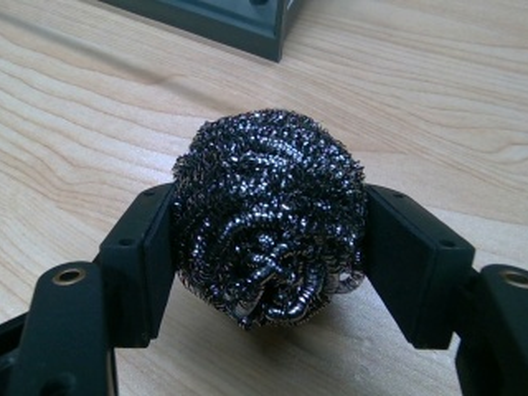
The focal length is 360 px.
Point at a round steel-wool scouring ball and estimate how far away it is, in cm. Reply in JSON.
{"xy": [271, 197], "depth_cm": 7.4}
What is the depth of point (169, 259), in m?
0.087
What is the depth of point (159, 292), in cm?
7.8
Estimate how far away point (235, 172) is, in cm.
7.8
